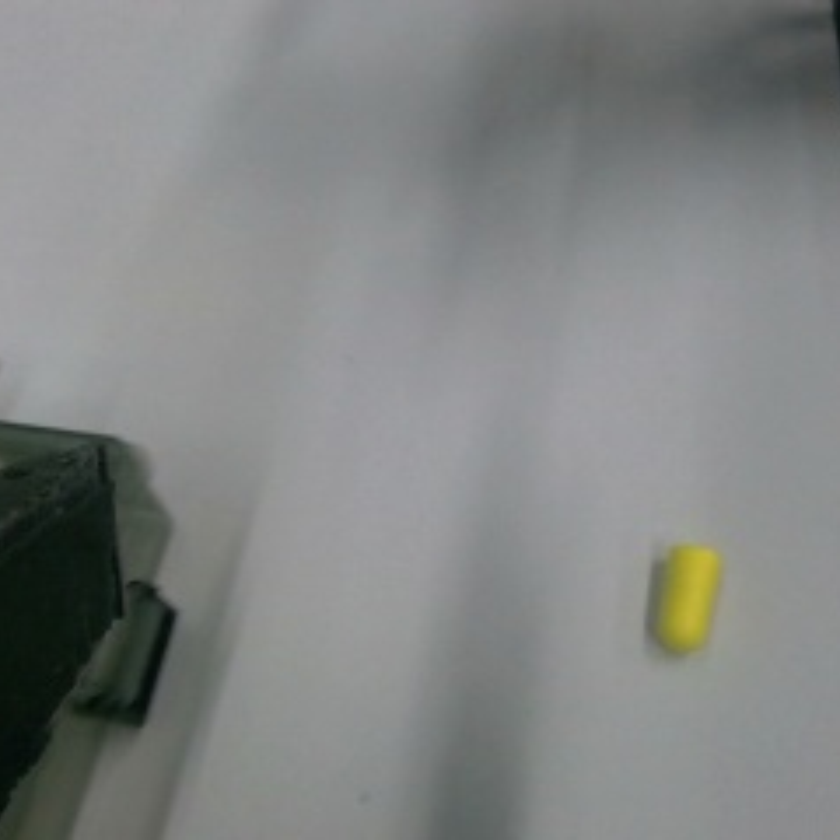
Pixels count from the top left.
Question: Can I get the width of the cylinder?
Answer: 13 millimeters

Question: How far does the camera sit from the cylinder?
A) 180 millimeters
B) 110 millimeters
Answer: A) 180 millimeters

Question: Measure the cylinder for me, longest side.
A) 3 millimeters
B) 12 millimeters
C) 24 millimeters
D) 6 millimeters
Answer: C) 24 millimeters

